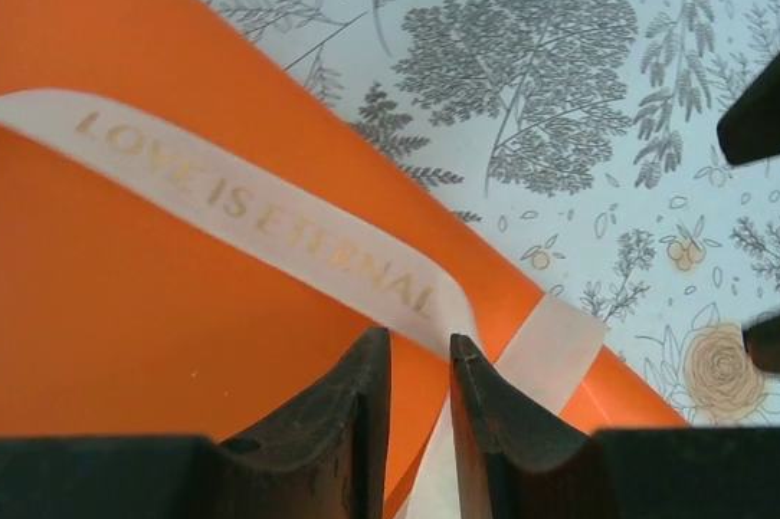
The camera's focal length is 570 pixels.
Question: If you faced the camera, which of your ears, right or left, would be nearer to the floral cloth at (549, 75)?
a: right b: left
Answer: b

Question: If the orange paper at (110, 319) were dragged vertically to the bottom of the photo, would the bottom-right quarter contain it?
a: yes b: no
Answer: b

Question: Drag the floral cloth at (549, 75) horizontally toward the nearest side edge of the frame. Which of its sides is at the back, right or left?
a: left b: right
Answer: a

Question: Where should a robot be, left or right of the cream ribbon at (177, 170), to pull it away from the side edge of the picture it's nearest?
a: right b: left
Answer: a

